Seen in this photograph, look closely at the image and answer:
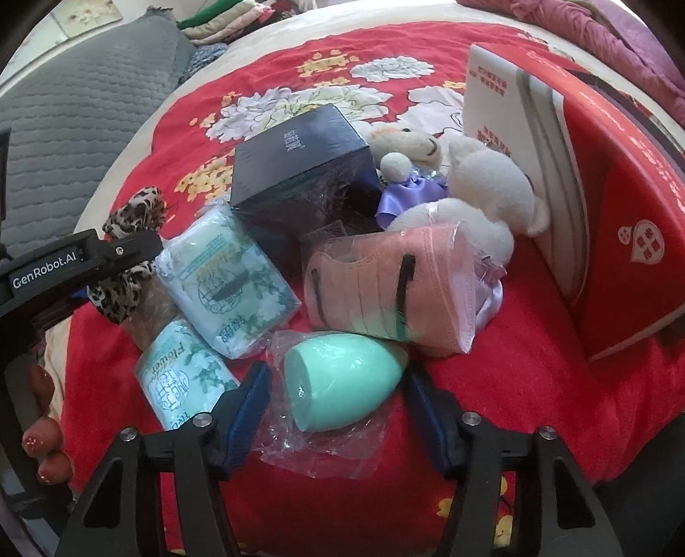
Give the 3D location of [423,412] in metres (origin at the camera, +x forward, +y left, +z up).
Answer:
(0.085, -0.029, -0.047)

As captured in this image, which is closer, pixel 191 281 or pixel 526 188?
pixel 526 188

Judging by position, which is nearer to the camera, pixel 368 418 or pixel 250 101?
pixel 368 418

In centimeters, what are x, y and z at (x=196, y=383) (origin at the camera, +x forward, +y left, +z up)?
(12.1, 7.7, -5.4)

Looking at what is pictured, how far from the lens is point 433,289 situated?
0.275 ft

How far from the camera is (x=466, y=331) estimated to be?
8.3 cm

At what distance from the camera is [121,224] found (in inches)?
5.19

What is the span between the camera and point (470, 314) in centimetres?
8.4

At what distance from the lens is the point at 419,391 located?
0.093 m

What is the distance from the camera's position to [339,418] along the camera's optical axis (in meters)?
0.095

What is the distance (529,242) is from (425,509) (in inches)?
6.08

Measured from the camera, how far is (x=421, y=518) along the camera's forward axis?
0.283 ft

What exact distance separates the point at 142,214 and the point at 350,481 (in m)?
0.200

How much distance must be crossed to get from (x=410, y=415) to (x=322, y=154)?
0.130 metres

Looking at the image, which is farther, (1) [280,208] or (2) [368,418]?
(1) [280,208]

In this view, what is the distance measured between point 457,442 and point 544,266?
0.378 ft

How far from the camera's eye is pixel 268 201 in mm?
126

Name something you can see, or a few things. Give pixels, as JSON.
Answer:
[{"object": "tall red-and-white carton", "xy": [587, 192]}]
